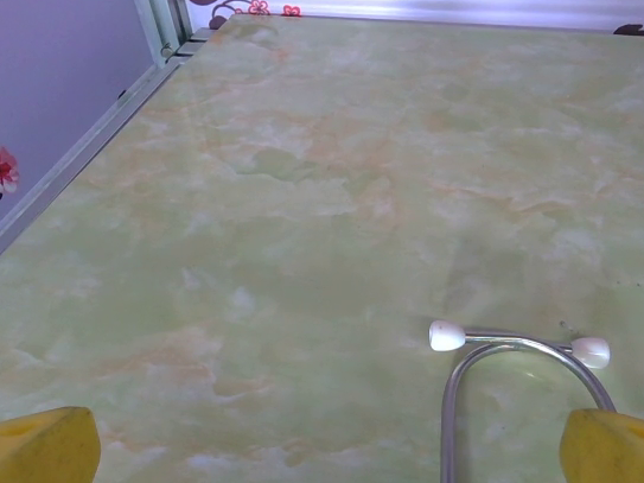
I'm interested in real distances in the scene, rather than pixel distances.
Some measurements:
The Euclidean distance from the spot at pixel 197,258 to the spot at pixel 463,350 measures 0.130 meters.
The spot at pixel 581,294 and the spot at pixel 138,10 sit about 0.434 meters from each other.
Seen from the camera, the spot at pixel 562,402 lies at a depth of 0.167 meters.
Seen from the camera, the spot at pixel 138,10 lies at a depth of 0.432 meters.
